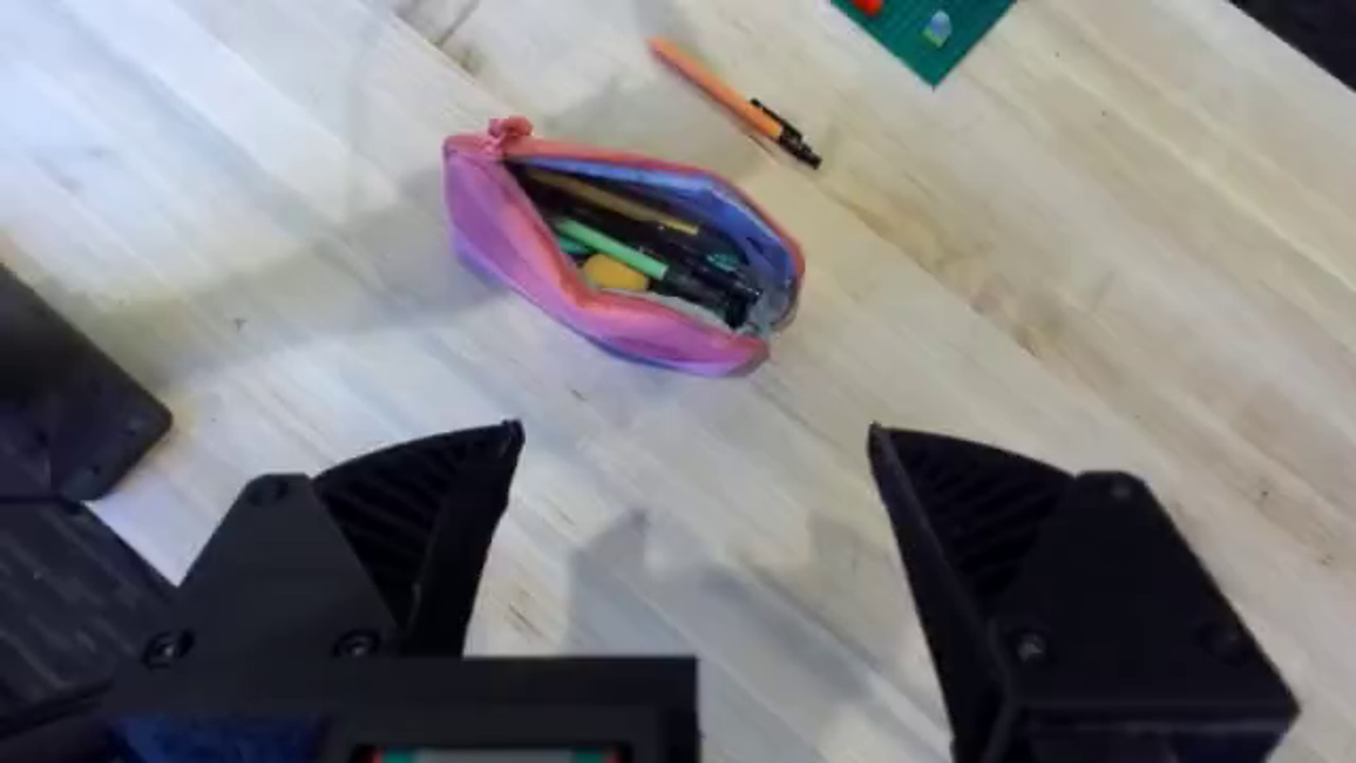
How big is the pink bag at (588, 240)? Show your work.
Actual size ~ 21.7 cm
Endpoints: (448, 200), (796, 301)
Apparent size = sqrt((796 - 448)**2 + (301 - 200)**2) = 362 px
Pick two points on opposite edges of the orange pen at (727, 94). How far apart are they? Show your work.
Actual size ~ 14.3 cm
Endpoints: (649, 41), (820, 158)
Apparent size = sqrt((820 - 649)**2 + (158 - 41)**2) = 207 px
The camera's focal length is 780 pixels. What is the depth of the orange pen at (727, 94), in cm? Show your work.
Distance = focal length * actual size / apparent size = 780 * 14.3 / 207 = 53.9 cm
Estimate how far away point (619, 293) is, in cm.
47.0
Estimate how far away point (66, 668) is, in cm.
123.6
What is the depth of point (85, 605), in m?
1.252
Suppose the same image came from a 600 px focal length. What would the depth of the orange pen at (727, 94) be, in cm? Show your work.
Distance = focal length * actual size / apparent size = 600 * 14.3 / 207 = 41.4 cm
